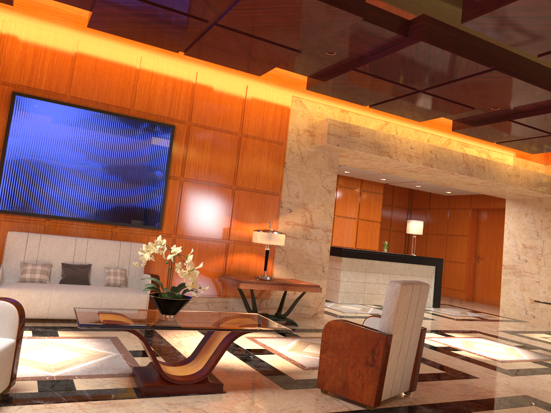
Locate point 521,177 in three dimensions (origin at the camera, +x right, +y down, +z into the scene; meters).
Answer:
(5.01, -0.21, 9.73)

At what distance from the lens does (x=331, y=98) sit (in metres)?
7.99

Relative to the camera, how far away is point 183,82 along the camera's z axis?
6746 mm

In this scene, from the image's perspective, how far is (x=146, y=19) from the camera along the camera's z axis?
4924 millimetres

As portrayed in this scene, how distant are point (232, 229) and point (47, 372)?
368 cm

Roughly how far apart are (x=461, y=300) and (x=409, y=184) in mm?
4156

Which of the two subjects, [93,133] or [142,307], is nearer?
[142,307]

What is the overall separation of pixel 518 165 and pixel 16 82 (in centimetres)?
953

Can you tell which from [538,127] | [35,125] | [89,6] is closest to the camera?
[89,6]

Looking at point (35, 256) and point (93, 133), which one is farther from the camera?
point (93, 133)

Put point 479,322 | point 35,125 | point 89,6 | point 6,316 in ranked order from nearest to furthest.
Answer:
point 6,316 → point 89,6 → point 35,125 → point 479,322

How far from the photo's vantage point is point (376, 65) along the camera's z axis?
18.1 ft

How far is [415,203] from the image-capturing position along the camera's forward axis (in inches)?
625

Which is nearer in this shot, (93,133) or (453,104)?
(93,133)

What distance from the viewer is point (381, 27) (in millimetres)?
4750

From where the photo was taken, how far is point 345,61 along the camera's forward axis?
5.72 meters

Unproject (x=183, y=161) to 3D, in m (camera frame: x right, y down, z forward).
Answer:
(-1.29, -0.36, 6.72)

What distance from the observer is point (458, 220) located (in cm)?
1426

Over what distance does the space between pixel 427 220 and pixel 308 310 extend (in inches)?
350

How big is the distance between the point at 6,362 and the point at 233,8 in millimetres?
3408

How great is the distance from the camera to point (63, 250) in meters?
5.65

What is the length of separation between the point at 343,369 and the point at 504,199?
11.0 meters

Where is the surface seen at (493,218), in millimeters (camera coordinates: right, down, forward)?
(6231, 890, 13616)
